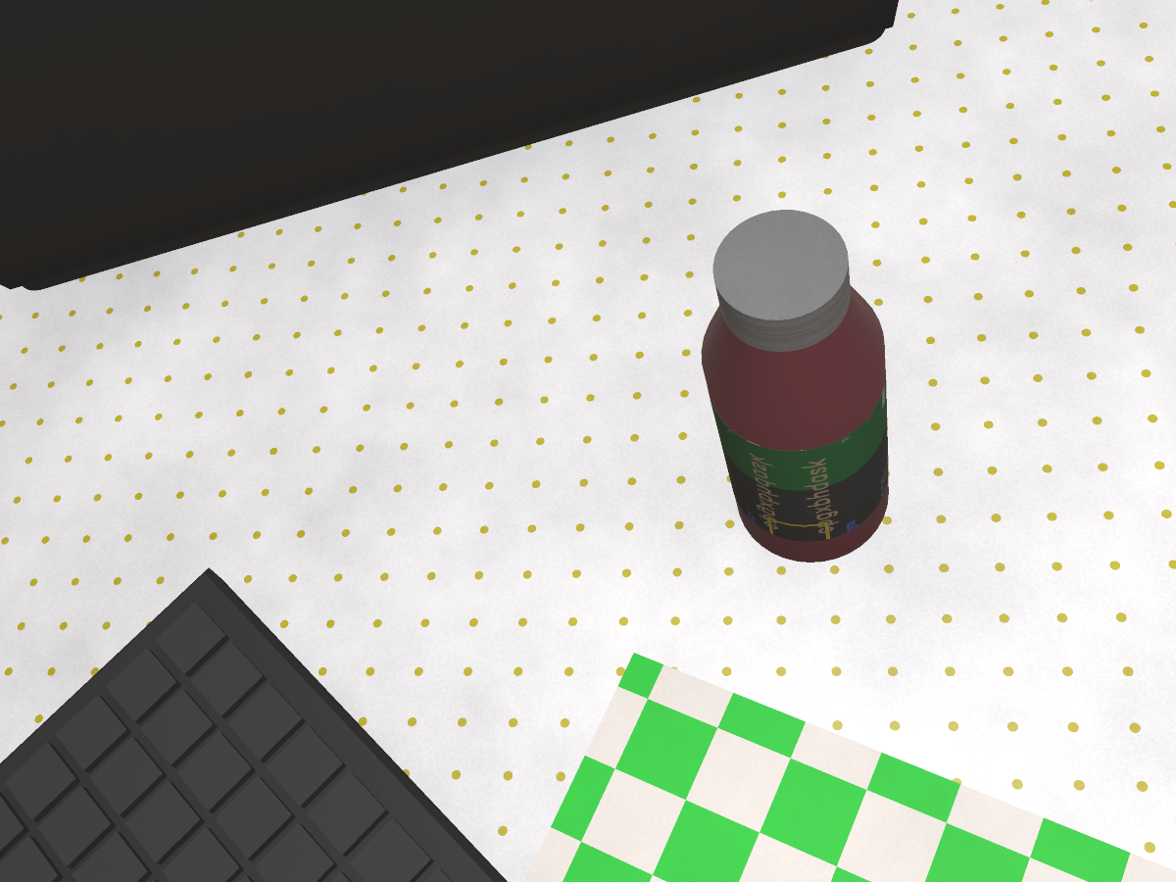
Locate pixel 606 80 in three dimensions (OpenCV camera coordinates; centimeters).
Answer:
(0.6, -12.1, 45.4)

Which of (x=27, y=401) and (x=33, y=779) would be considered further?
(x=27, y=401)

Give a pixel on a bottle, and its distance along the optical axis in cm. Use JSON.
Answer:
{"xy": [798, 387], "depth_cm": 31.3}

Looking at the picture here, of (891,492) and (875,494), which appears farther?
(891,492)

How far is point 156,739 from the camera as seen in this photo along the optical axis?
1.269 feet

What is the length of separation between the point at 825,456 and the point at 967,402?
0.090 metres

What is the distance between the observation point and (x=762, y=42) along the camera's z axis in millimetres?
456

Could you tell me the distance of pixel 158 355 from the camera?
1.566 ft

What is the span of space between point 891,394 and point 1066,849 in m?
0.140

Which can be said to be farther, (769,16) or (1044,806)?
(769,16)

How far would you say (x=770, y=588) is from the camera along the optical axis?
0.389m

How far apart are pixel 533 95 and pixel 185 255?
0.146m

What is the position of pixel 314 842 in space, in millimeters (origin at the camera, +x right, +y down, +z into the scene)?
(-74, 108, 363)

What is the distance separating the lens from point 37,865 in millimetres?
376

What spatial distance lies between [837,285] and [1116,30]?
0.232m

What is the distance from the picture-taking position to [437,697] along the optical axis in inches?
15.52

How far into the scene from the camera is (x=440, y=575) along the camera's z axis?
0.413 m

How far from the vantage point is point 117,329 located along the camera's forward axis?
487 mm
